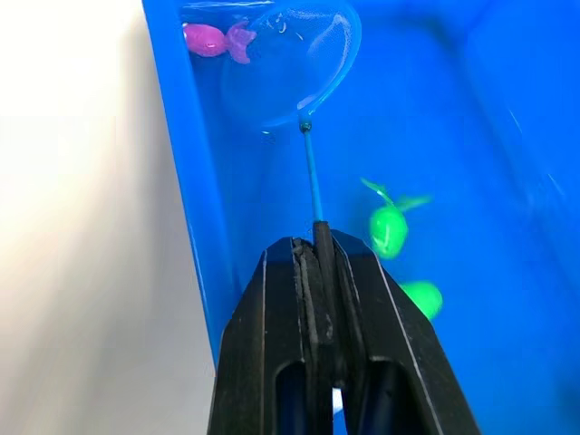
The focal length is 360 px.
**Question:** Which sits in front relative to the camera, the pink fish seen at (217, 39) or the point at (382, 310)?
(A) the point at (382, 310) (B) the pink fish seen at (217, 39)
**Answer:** A

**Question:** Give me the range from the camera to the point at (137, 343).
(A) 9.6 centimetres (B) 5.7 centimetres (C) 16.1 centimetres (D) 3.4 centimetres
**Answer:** C

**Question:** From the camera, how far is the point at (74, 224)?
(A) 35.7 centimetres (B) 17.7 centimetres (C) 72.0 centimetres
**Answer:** B

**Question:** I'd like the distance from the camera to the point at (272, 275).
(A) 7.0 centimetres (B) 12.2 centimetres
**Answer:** A

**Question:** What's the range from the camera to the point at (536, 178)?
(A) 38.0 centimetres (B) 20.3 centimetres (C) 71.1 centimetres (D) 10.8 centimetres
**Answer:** B

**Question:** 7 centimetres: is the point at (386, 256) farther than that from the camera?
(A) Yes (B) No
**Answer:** A

